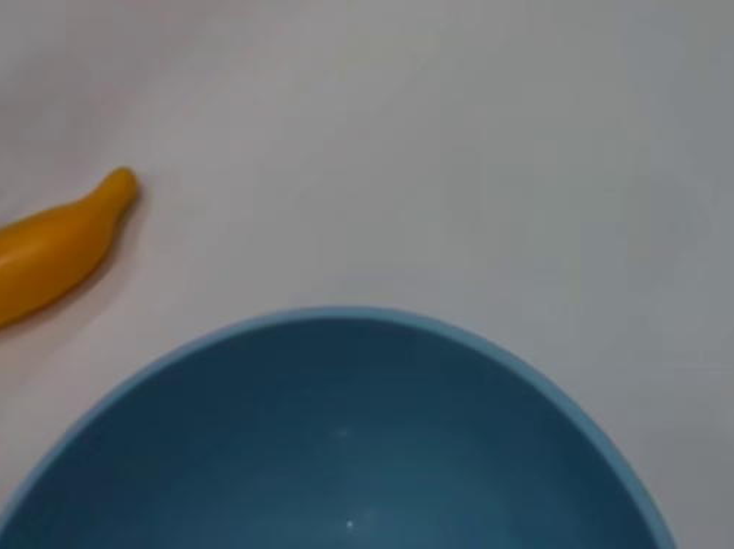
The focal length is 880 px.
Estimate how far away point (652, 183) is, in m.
0.38
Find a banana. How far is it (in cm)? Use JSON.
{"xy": [35, 257], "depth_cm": 36.1}
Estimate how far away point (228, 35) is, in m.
0.50
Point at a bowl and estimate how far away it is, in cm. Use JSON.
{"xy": [328, 428], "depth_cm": 26.9}
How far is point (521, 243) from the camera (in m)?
0.36
